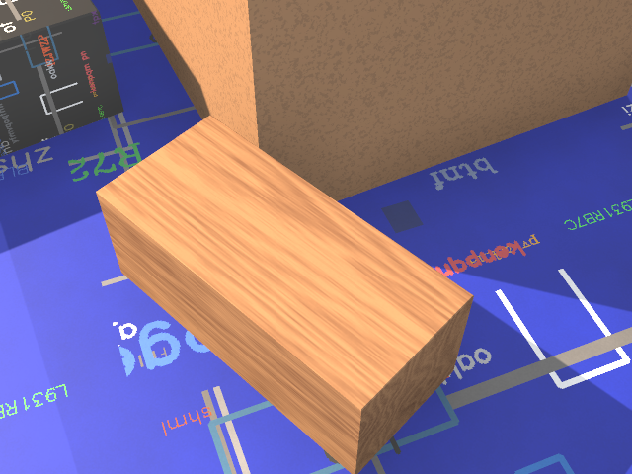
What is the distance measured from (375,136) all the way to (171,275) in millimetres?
107

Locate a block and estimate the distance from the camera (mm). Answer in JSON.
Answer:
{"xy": [286, 287], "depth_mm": 263}

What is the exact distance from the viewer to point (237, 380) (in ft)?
0.976

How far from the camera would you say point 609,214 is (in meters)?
0.350

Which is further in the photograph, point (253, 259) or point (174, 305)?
point (174, 305)

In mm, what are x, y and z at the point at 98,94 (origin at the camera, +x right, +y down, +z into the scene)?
(-103, -68, 375)

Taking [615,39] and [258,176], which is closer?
[258,176]

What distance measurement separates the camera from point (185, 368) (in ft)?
0.986

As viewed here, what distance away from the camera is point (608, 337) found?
31.0cm

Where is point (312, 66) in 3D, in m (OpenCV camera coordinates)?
(-0.001, -0.062, 0.289)

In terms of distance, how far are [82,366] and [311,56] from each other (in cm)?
14.5

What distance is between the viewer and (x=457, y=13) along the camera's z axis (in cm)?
30.3

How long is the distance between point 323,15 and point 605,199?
16.3 cm

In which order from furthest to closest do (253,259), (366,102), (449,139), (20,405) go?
1. (449,139)
2. (366,102)
3. (20,405)
4. (253,259)

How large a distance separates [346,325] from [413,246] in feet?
0.308

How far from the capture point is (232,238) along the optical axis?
276 millimetres

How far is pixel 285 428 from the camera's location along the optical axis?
0.285 meters

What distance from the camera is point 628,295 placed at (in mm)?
322
